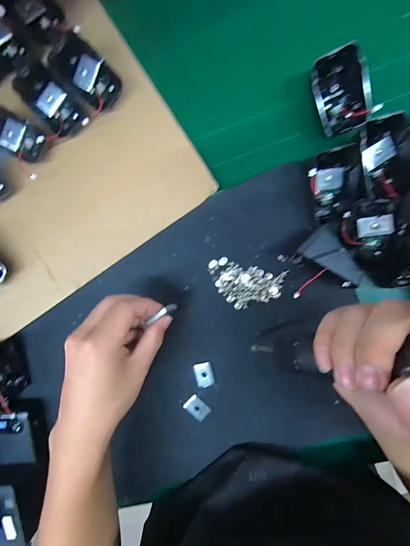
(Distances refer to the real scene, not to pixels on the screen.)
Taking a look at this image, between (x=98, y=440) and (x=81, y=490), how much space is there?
4.6 cm

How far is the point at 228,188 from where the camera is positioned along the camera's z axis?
291mm

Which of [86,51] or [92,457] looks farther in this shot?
[86,51]

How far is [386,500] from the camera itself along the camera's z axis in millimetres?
231

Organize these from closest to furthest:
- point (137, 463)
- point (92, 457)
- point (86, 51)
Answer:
point (92, 457) < point (86, 51) < point (137, 463)

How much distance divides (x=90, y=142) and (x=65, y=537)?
1.246ft

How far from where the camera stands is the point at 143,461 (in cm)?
33.7

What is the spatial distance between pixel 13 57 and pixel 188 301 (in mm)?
346

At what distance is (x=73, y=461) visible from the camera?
216mm

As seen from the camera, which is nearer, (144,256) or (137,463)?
(144,256)

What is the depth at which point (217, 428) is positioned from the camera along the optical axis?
0.318m

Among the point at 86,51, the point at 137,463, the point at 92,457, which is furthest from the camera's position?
the point at 137,463

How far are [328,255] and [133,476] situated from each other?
0.357 m

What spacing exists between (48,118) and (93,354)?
265mm

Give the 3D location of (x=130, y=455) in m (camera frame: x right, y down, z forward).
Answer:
(-0.094, 0.230, 0.338)

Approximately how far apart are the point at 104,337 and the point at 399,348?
0.202m

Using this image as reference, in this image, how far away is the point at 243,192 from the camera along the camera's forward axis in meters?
0.290

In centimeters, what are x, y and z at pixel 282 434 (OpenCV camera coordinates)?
(8.9, 18.4, 30.7)

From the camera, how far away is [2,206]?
330mm

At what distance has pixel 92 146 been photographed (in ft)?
1.015

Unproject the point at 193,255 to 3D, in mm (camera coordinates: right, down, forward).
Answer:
(-13, -20, 303)

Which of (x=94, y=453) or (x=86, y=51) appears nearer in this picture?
(x=94, y=453)

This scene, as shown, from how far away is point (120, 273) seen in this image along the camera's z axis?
30.7 centimetres
